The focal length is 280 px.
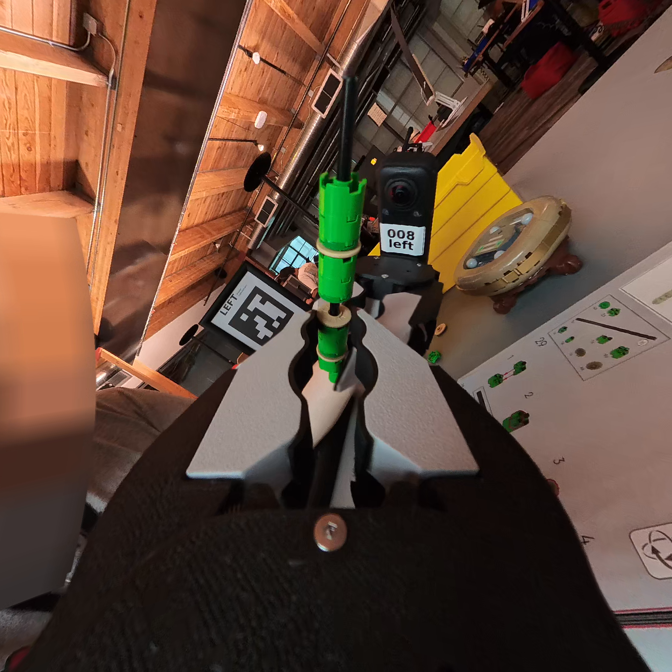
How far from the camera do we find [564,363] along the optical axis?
0.613ft

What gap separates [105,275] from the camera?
3.59 m

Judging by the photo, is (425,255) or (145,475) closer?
(145,475)

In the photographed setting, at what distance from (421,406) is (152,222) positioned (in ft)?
12.85

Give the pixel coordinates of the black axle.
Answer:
(345, 123)

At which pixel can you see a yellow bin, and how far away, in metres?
[469, 203], 0.329 metres

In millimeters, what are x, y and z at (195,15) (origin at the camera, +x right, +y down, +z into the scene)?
(-1040, -2375, 2088)

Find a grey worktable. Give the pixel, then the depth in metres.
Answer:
(600, 163), 0.293 metres

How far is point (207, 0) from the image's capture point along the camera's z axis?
2032mm

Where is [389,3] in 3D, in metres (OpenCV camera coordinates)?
(0.854, -5.358, 4.541)

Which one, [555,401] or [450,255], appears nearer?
[555,401]

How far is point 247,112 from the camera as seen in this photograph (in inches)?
164.87

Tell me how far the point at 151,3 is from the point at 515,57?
420.9 cm

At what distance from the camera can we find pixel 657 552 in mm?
99

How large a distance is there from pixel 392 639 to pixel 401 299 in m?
0.18

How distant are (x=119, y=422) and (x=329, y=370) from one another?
1.292 ft

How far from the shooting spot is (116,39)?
2240 mm

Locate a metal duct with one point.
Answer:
(302, 144)

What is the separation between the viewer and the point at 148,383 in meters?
4.21

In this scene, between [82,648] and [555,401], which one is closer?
[82,648]

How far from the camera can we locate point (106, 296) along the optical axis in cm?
388.6
